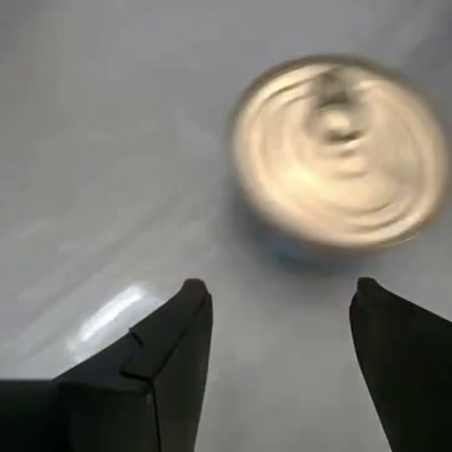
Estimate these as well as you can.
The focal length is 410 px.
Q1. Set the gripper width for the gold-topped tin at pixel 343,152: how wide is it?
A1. 8.5 centimetres

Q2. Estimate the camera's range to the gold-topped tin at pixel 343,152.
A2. 15.5 centimetres

